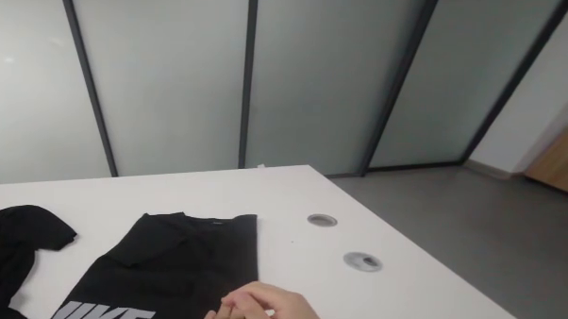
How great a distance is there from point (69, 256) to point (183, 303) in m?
0.303

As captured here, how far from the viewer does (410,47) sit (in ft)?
7.966

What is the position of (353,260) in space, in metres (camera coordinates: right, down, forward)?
(0.138, 0.274, 0.651)

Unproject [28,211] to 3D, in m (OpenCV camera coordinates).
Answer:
(-0.695, 0.177, 0.630)

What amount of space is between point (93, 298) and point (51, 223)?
33.6cm

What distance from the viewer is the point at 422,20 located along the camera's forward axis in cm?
234.6

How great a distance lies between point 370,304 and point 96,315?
461 mm

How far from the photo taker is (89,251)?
52.7cm

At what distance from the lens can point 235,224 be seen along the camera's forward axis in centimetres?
69.3

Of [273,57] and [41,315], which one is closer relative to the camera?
[41,315]

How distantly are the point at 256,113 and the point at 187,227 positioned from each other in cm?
171.9

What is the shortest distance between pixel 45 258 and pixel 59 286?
0.112 meters

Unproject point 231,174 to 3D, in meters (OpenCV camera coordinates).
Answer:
(-0.177, 0.068, 1.049)

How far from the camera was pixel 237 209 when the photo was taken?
797mm

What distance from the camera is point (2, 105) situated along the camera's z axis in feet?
4.935

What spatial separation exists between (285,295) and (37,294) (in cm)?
45.7

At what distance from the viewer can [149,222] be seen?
66.0 cm

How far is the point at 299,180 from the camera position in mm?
1040

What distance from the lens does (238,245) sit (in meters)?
0.620
